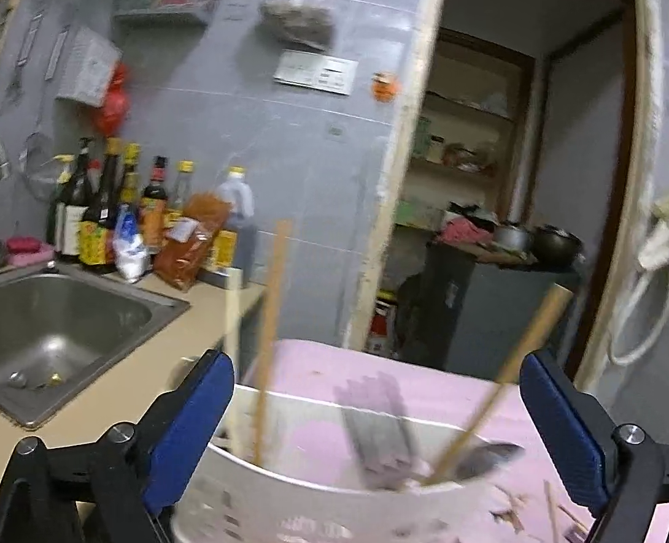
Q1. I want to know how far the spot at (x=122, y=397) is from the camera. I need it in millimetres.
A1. 340

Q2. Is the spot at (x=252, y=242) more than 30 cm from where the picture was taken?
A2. yes

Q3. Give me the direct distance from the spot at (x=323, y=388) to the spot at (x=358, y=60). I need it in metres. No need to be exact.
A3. 0.70

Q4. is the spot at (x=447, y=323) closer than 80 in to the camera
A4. yes

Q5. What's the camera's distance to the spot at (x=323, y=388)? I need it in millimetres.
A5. 460

